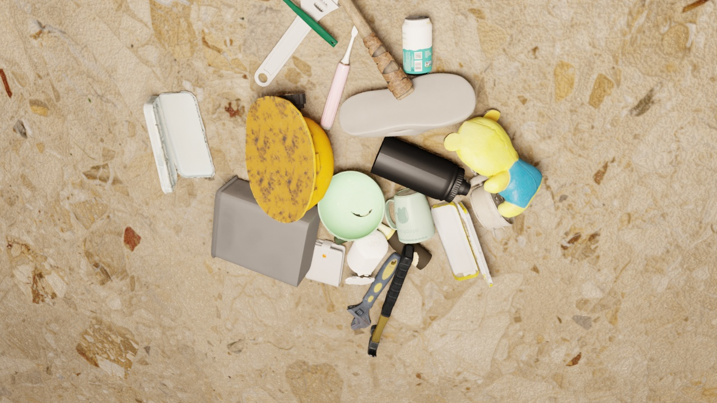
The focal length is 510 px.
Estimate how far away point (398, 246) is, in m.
1.155
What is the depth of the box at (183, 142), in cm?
113.3
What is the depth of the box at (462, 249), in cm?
115.0
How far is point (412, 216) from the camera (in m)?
1.086
